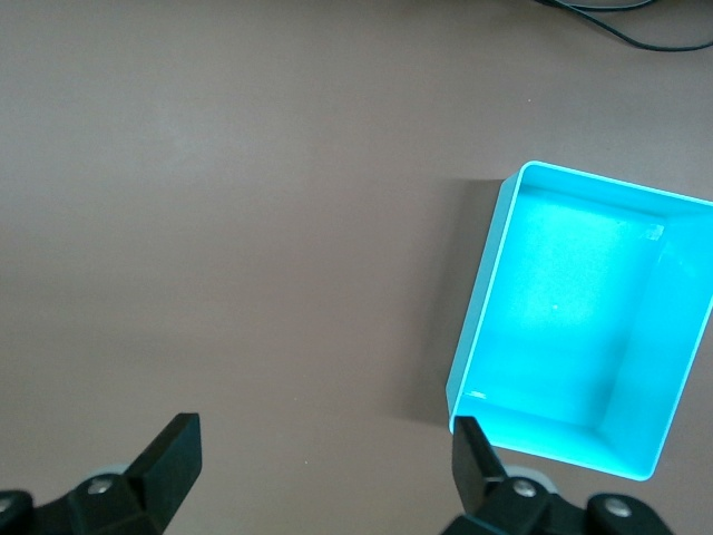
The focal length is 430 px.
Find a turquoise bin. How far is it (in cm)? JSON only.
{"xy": [587, 314], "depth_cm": 56.9}
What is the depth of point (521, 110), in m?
0.547
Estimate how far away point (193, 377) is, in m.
0.606
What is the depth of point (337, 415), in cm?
60.3
